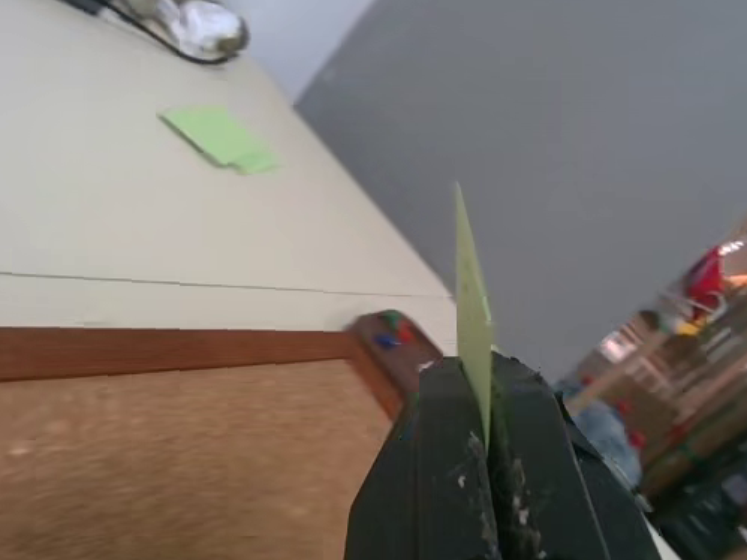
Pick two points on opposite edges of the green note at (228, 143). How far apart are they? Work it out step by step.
Physical span ~ 7.5 cm
Edges: (186, 107), (261, 171)
Span in the image = sqrt((261 - 186)**2 + (171 - 107)**2) = 99 px
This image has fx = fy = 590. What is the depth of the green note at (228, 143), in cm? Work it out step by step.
Depth = focal length * physical span / span in the image = 590 * 7.5 / 99 = 44.7 cm
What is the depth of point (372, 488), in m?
0.066
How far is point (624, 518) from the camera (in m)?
0.062
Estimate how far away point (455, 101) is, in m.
0.797
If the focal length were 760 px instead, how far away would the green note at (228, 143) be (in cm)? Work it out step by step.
Depth = focal length * physical span / span in the image = 760 * 7.5 / 99 = 57.6 cm
